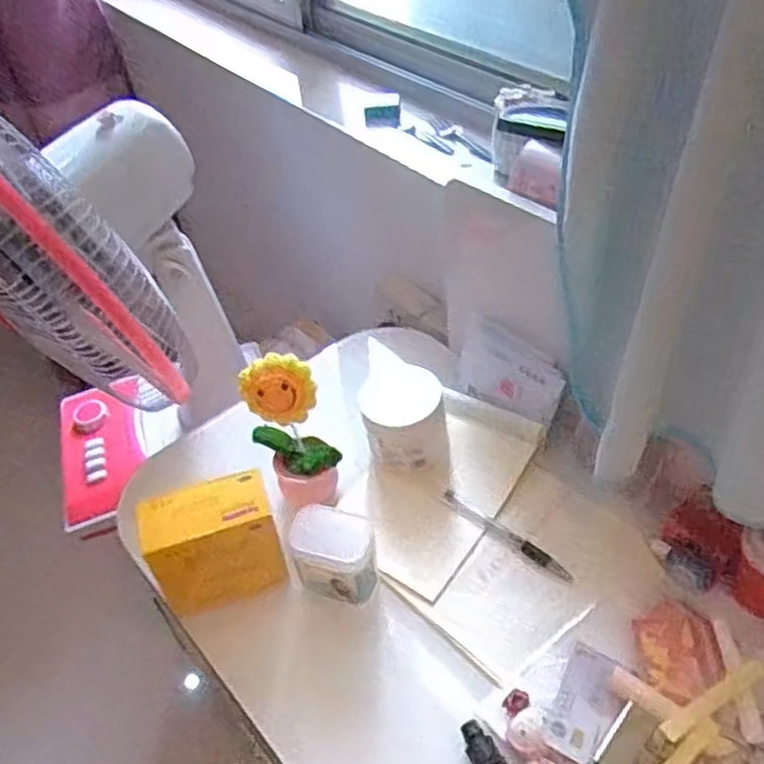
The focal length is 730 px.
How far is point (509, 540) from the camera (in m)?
0.64
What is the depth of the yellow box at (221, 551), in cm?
59.7
